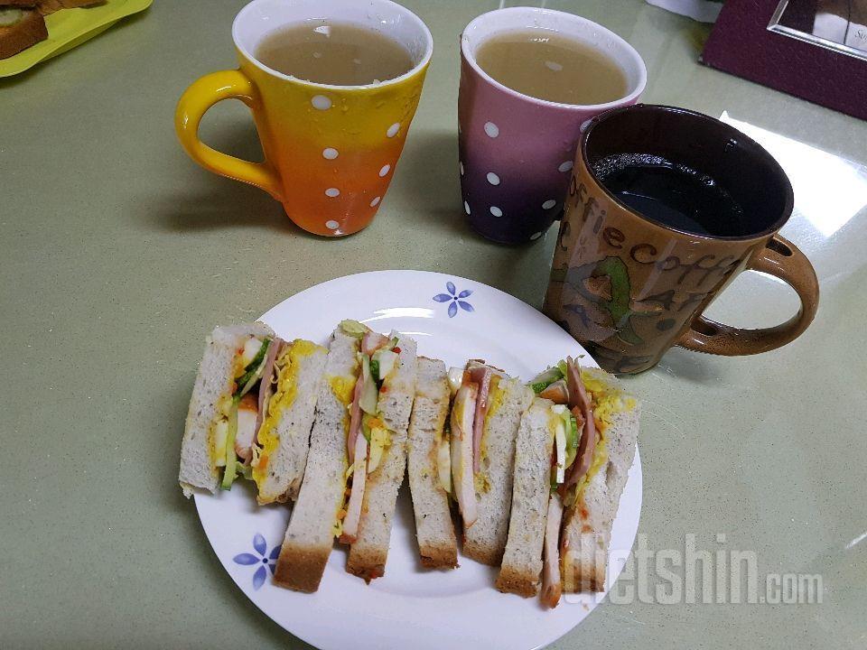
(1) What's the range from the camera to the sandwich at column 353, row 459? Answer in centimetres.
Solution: 37.6 centimetres.
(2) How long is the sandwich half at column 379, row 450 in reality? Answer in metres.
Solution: 0.107 metres.
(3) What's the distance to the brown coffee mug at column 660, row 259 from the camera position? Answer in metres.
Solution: 0.379 metres.
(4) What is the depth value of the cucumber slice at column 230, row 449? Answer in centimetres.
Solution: 36.5 centimetres.
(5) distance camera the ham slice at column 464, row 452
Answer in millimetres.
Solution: 383 millimetres.
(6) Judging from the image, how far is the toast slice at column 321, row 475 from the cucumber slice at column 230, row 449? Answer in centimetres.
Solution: 3.9 centimetres.
